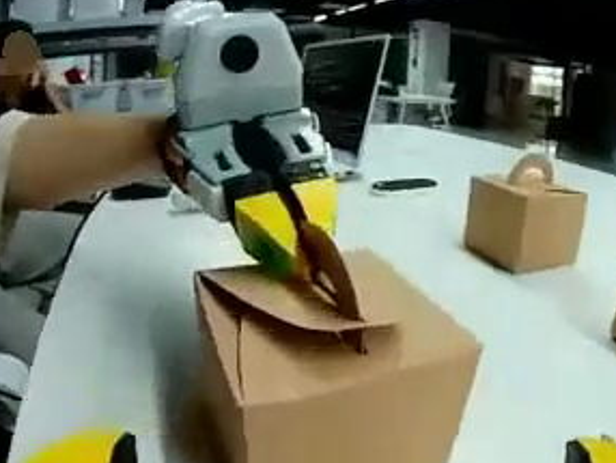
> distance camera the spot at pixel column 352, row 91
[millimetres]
Roughly 827 mm
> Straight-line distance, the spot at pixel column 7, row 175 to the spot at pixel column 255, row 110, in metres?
Roughly 0.249 m
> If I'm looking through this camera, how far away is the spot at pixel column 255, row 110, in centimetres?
Roughly 26.6 cm
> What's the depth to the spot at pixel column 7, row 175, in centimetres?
Roughly 34.0 cm
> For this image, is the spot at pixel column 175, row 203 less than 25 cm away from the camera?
No
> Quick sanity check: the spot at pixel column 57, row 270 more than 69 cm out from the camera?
Yes
